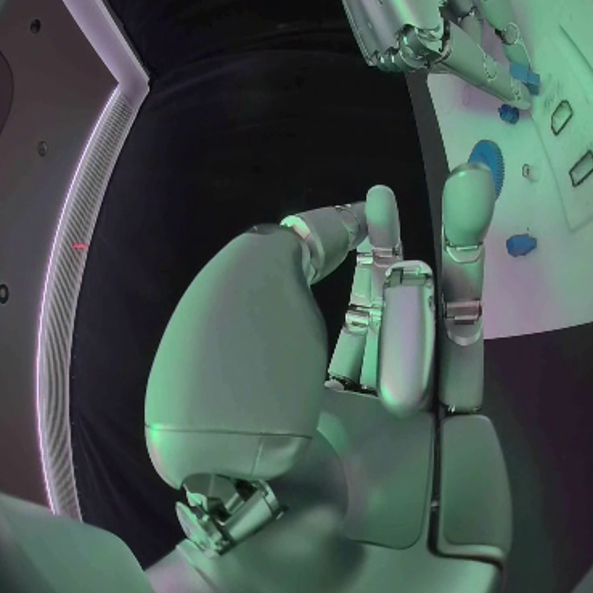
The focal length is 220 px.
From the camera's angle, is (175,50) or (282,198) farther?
(175,50)

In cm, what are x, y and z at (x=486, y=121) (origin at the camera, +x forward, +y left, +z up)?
(15.0, -21.1, 15.1)

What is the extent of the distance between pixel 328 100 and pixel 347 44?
0.398 meters

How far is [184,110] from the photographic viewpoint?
90.2 cm

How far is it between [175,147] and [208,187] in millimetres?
340

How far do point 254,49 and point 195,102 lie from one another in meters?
0.421

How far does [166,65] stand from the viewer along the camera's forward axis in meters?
1.155

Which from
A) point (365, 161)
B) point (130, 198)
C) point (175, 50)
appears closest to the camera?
point (365, 161)

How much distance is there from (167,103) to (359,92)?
1090 millimetres

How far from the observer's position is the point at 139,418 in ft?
2.183

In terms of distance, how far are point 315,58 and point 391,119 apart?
0.492 m

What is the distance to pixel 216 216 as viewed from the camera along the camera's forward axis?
723 mm

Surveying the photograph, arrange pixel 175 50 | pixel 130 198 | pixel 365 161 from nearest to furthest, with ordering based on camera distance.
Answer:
pixel 365 161
pixel 130 198
pixel 175 50

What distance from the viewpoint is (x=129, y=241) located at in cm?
80.2

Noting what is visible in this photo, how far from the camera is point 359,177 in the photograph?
2.070 ft

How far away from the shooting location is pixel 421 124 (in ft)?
1.190

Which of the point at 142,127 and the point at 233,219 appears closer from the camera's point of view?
the point at 233,219

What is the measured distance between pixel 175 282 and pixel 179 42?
1510 mm

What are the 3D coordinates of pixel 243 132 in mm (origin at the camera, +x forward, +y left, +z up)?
(770, 226, 522)

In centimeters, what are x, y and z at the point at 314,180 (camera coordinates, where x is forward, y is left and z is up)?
(66.6, -5.4, 30.0)

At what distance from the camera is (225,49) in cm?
97.7

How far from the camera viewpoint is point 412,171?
0.589m
